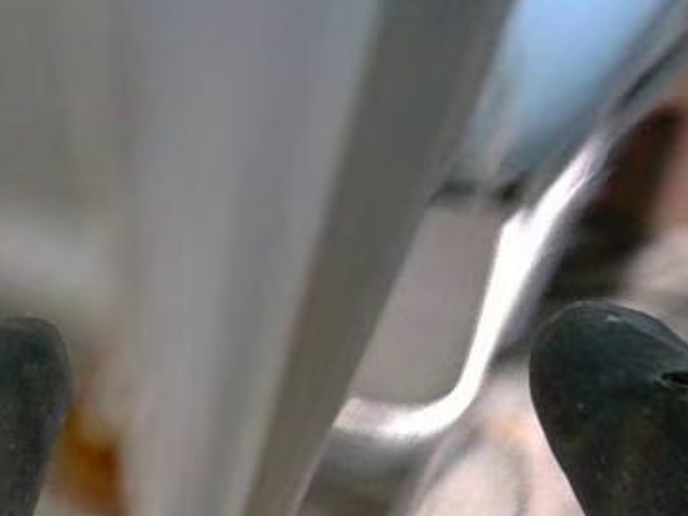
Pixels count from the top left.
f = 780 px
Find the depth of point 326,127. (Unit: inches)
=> It's about 8.6 inches away.
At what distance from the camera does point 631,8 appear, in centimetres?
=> Estimated at 51.0 centimetres.
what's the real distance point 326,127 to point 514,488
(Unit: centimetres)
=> About 77.4 centimetres, straight-line.
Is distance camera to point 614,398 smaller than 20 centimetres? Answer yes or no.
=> yes
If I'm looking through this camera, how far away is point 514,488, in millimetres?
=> The camera is 904 millimetres from point 514,488.
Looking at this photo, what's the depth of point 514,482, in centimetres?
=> I'd say 90.9 centimetres.
